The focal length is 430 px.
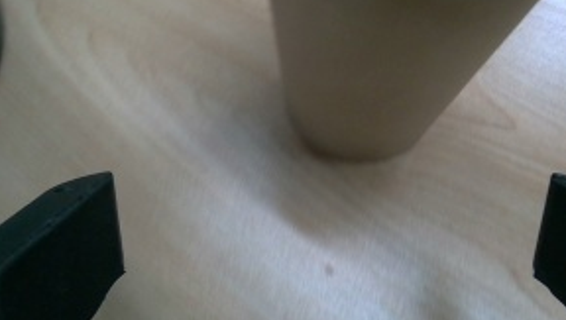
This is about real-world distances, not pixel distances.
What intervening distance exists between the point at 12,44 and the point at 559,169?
20.7cm

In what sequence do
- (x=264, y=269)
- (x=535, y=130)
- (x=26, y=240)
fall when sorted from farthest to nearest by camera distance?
(x=535, y=130) → (x=264, y=269) → (x=26, y=240)

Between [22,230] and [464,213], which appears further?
[464,213]

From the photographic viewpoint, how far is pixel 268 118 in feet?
0.50

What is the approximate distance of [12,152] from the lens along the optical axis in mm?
146

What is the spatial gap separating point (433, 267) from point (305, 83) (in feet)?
0.22

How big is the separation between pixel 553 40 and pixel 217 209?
148 mm

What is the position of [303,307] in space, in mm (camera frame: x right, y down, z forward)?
(6, 43, 124)

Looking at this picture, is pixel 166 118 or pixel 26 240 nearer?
pixel 26 240

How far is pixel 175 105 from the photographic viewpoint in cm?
15.5

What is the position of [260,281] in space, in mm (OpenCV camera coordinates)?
(-7, 36, 127)

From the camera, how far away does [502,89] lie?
158 mm

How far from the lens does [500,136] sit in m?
0.15

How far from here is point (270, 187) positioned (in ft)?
0.46

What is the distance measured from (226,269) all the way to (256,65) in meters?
0.08

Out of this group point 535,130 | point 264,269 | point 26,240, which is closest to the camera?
point 26,240

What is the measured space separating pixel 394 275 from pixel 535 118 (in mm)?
80

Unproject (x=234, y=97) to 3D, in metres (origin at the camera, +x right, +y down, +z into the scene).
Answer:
(-0.018, -0.023, 0.157)

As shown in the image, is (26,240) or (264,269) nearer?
(26,240)

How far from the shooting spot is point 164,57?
165 mm

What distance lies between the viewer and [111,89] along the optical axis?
158mm

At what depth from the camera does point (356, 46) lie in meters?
0.09

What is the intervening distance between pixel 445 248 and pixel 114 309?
0.330ft
